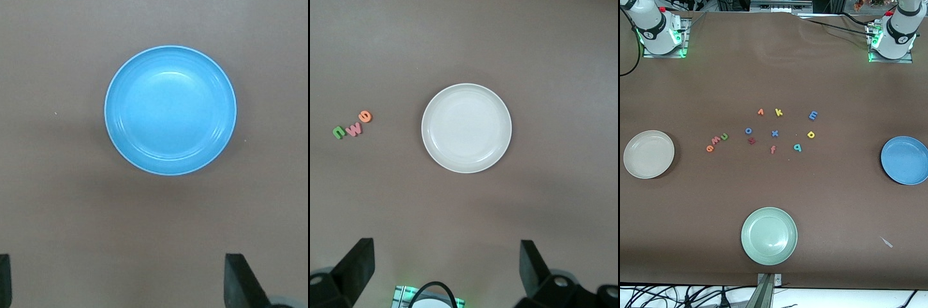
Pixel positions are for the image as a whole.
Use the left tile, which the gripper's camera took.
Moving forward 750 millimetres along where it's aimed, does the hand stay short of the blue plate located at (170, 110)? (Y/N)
N
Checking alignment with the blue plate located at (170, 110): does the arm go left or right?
right
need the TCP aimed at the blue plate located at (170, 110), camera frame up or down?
up
